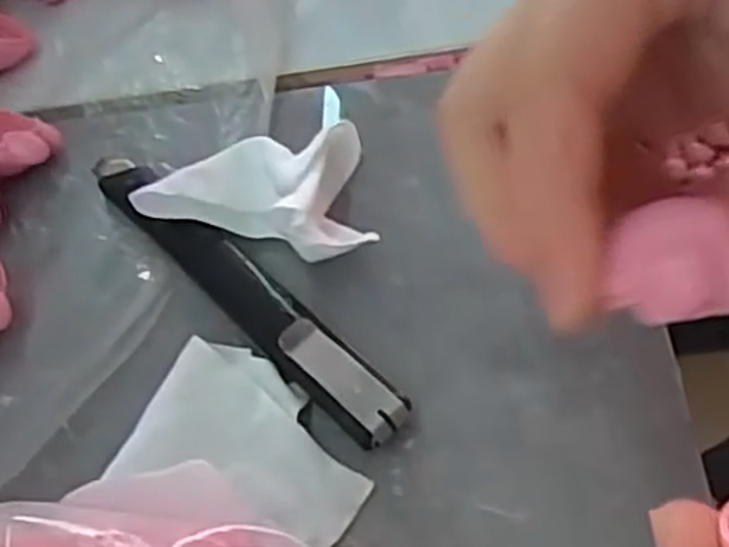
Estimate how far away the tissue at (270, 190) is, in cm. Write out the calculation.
Edges: (128, 200), (361, 154)
Physical size across the line of sight ≈ 6.6 cm
Size in pixels = √((361 − 128)² + (200 − 154)²) = 237 px
Focal length ≈ 910 px
Depth = focal length × physical size ÷ size in pixels = 910 × 6.6 ÷ 237 = 25.3 cm
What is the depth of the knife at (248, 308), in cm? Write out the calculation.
Edges: (96, 162), (394, 434)
Physical size across the line of sight ≈ 10.9 cm
Size in pixels = √((394 − 96)² + (434 − 162)²) = 403 px
Depth = focal length × physical size ÷ size in pixels = 910 × 10.9 ÷ 403 = 24.6 cm
